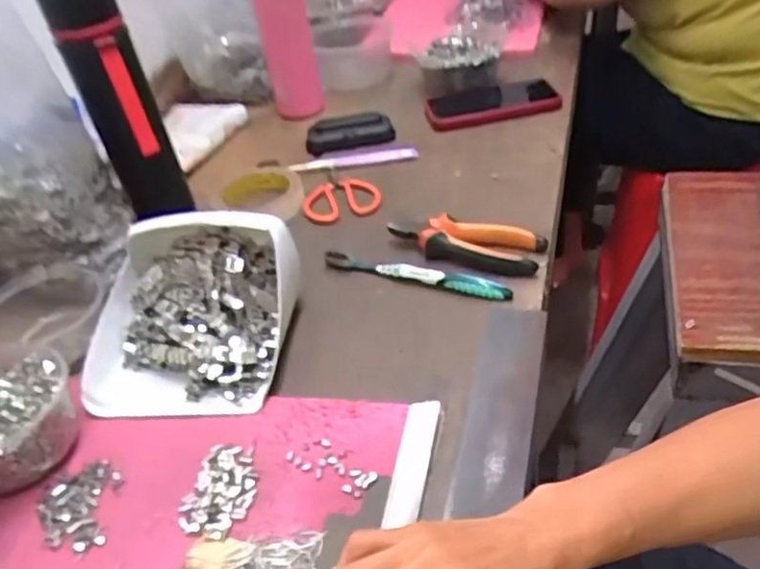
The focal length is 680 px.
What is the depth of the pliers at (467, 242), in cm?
64.9
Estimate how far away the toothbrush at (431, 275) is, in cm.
62.4
